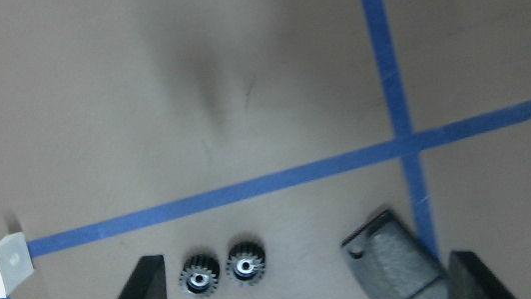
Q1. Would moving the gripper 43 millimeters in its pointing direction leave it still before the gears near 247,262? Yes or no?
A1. Yes

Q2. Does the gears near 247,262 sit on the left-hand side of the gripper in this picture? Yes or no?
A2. Yes

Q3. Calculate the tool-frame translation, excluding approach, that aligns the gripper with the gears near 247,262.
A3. 25 millimeters to the left, 43 millimeters down

